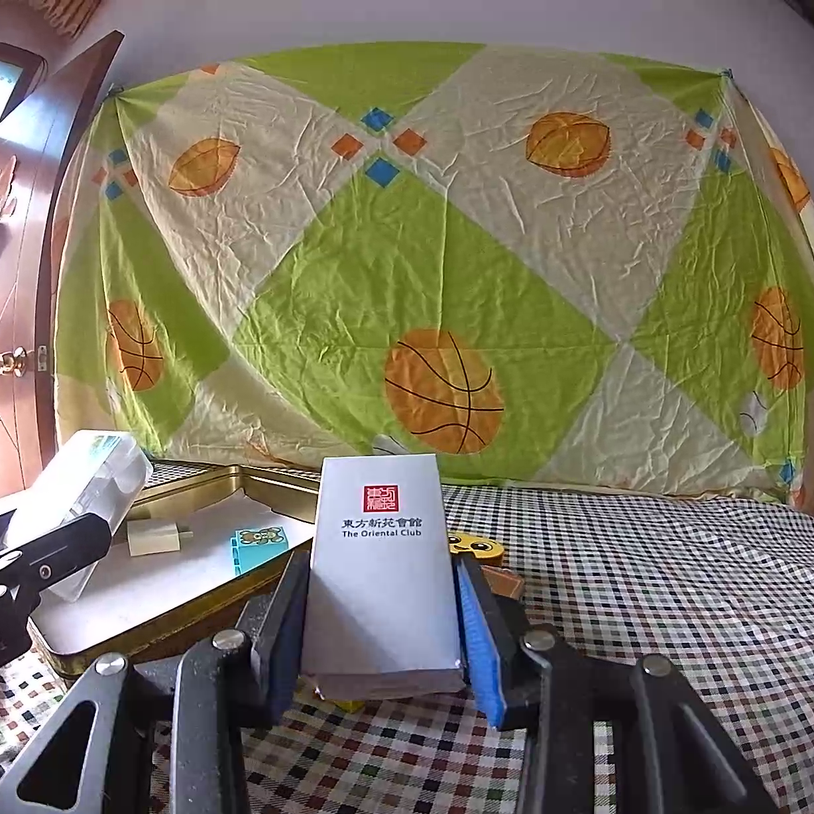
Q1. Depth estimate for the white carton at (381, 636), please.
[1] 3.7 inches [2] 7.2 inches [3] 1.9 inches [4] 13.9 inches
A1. 1

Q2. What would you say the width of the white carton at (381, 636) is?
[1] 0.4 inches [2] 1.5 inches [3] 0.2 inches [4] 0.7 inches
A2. 2

